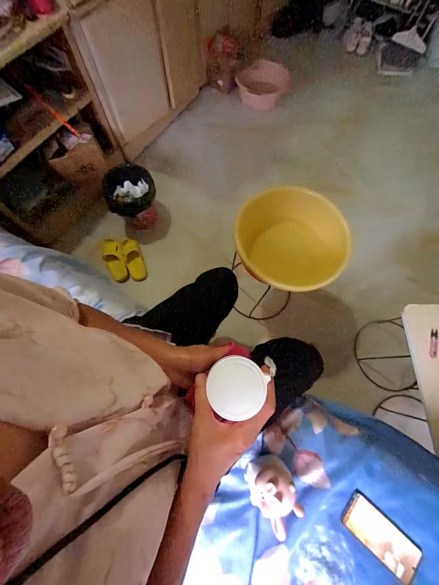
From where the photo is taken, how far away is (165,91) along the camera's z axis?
3.419 ft

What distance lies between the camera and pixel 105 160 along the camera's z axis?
1231 millimetres

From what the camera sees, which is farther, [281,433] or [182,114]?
[182,114]

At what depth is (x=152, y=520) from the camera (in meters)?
0.227

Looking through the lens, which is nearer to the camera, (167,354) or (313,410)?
(167,354)

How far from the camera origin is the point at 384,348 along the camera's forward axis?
1.155 metres

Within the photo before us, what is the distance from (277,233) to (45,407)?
0.860 metres

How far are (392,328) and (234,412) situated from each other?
1.200 metres

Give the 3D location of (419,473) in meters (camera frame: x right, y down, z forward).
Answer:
(0.461, 0.418, 0.556)

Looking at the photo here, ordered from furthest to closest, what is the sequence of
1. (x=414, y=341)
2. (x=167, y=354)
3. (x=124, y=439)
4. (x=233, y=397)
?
(x=414, y=341), (x=167, y=354), (x=233, y=397), (x=124, y=439)

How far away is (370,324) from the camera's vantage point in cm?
122.6

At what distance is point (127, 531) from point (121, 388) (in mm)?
120

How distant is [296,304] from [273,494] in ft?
2.858

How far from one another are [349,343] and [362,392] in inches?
9.28

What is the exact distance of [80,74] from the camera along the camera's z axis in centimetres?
98.4

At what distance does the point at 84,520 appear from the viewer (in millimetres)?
184

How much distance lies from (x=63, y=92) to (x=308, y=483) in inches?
63.01

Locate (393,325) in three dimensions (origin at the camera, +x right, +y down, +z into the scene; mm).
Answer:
(845, 159, 1166)

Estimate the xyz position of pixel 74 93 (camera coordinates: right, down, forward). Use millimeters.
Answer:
(-622, -854, 1031)

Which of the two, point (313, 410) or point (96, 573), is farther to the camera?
point (313, 410)

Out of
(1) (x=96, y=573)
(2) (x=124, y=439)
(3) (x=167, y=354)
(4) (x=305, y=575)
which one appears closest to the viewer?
(1) (x=96, y=573)

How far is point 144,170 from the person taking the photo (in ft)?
4.200

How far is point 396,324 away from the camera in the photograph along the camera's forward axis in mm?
1159
